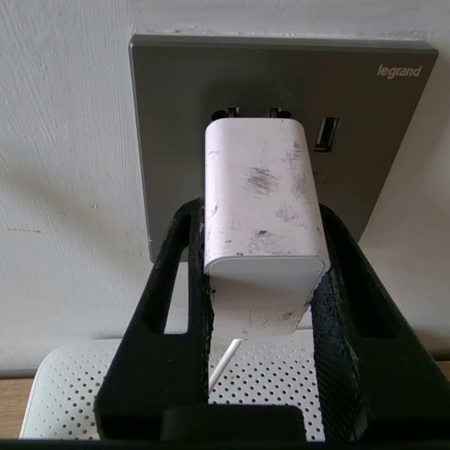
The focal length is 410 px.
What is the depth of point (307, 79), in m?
0.118
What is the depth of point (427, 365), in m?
0.075
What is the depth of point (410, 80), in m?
0.120
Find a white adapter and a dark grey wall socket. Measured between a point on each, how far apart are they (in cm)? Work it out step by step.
White adapter: at (267, 264), depth: about 9.7 cm
Dark grey wall socket: at (345, 83), depth: about 11.9 cm
Gap across the image: about 5.8 cm
Depth gap = 11.9 - 9.7 = 2.2 cm
Distance = sqrt(gap across the image^2 + depth gap^2) = sqrt(5.8^2 + 2.2^2) = 6.2 cm
